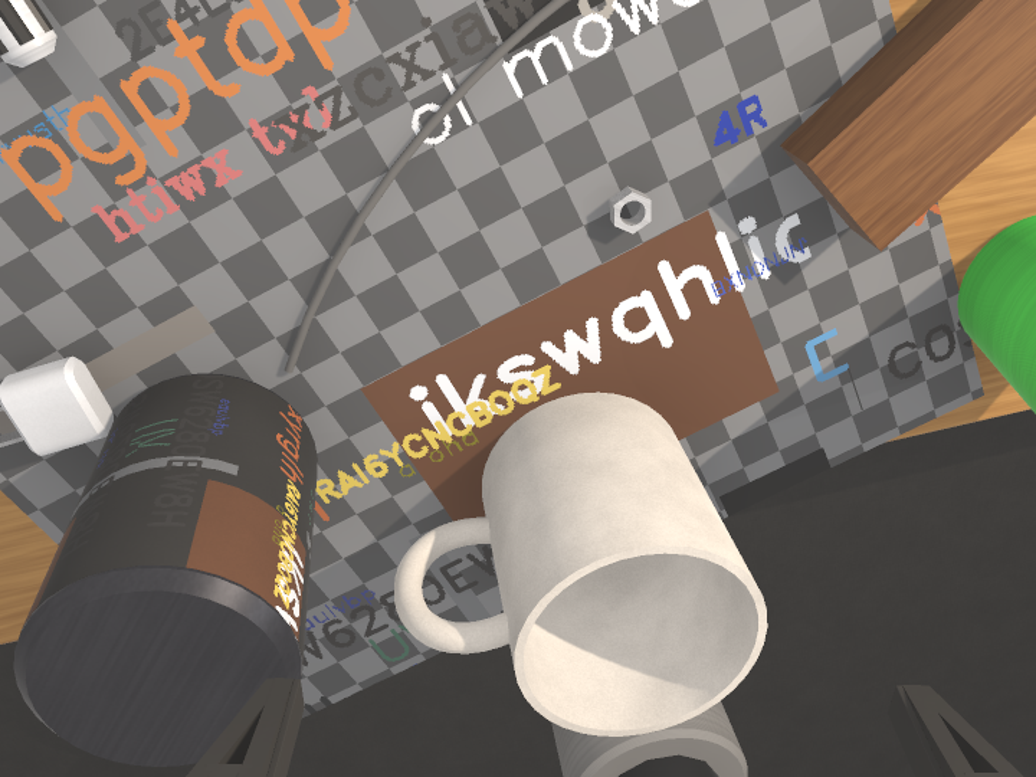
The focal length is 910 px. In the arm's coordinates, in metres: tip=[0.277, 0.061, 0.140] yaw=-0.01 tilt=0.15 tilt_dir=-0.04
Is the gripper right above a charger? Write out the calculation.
Charger: at (55, 407)
Where the gripper would land: (448, 165)
Offset right in the image ≈ -0.133 m
Offset up in the image ≈ -0.072 m
Image right, in the arm's axes = (cos(yaw), sin(yaw)) = (cos(-0.01), sin(-0.01)) = (1.000, -0.010)
Image up, in the arm's axes = (-sin(yaw), cos(yaw)) = (0.010, 1.000)
Move = offset right × image right + offset up × image up = -0.133 × (1.000, -0.010) + (-0.072) × (0.010, 1.000) = (-0.134, -0.071) m
Goal = tip + move = (0.277, 0.061) + (-0.134, -0.071) = (0.143, -0.010) m
Length of the move = √((-0.134)² + (-0.071)²) = 0.152 m
Lined up (within 0.02 m)? 0.152 ≥ 0.02, so no
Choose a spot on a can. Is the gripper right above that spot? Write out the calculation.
Can: at (176, 574)
Where the gripper would land: (448, 165)
Offset right in the image ≈ -0.079 m
Offset up in the image ≈ -0.072 m
Image right, in the arm's axes = (cos(yaw), sin(yaw)) = (cos(-0.01), sin(-0.01)) = (1.000, -0.010)
Image up, in the arm's axes = (-sin(yaw), cos(yaw)) = (0.010, 1.000)
Move = offset right × image right + offset up × image up = -0.079 × (1.000, -0.010) + (-0.072) × (0.010, 1.000) = (-0.080, -0.071) m
Goal = tip + move = (0.277, 0.061) + (-0.080, -0.071) = (0.197, -0.010) m
Length of the move = √((-0.080)² + (-0.071)²) = 0.107 m
Lined up (within 0.02 m)? 0.107 ≥ 0.02, so no
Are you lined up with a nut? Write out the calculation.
Nut: at (639, 217)
Where the gripper would land: (448, 165)
Offset right in the image ≈ 0.065 m
Offset up in the image ≈ -0.019 m
Image right, in the arm's axes = (cos(yaw), sin(yaw)) = (cos(-0.01), sin(-0.01)) = (1.000, -0.010)
Image up, in the arm's axes = (-sin(yaw), cos(yaw)) = (0.010, 1.000)
Move = offset right × image right + offset up × image up = 0.065 × (1.000, -0.010) + (-0.019) × (0.010, 1.000) = (0.065, -0.020) m
Goal = tip + move = (0.277, 0.061) + (0.065, -0.020) = (0.342, 0.041) m
Length of the move = √(0.065² + (-0.020)²) = 0.068 m
Lined up (within 0.02 m)? 0.068 ≥ 0.02, so no
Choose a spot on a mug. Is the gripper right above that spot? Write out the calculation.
Mug: at (619, 616)
Where the gripper would land: (448, 165)
Offset right in the image ≈ 0.059 m
Offset up in the image ≈ -0.168 m
Image right, in the arm's axes = (cos(yaw), sin(yaw)) = (cos(-0.01), sin(-0.01)) = (1.000, -0.010)
Image up, in the arm's axes = (-sin(yaw), cos(yaw)) = (0.010, 1.000)
Move = offset right × image right + offset up × image up = 0.059 × (1.000, -0.010) + (-0.168) × (0.010, 1.000) = (0.057, -0.169) m
Goal = tip + move = (0.277, 0.061) + (0.057, -0.169) = (0.334, -0.108) m
Length of the move = √(0.057² + (-0.169)²) = 0.178 m
Lined up (within 0.02 m)? 0.178 ≥ 0.02, so no
